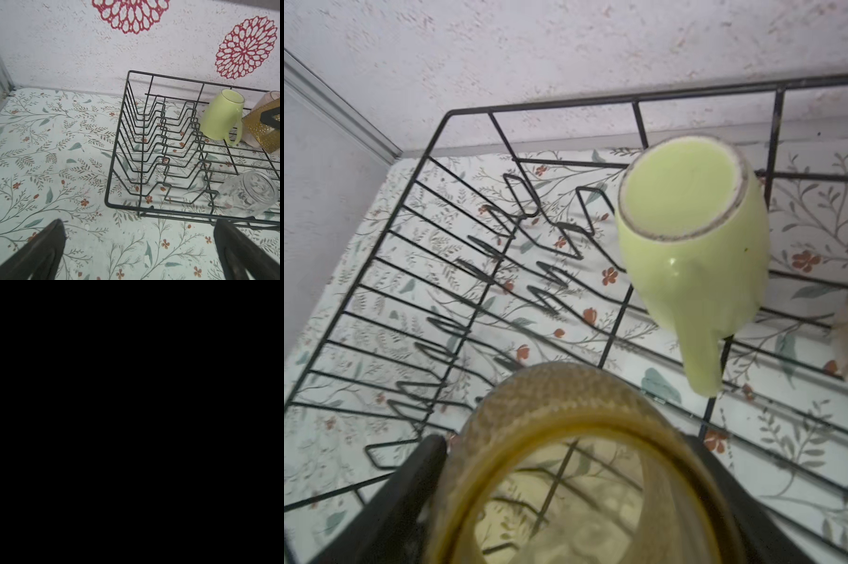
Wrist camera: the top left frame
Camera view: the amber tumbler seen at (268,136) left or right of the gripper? right
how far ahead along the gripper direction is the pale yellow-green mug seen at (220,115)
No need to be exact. 30cm
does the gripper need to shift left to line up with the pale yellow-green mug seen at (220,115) no
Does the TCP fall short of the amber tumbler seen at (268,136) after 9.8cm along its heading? yes
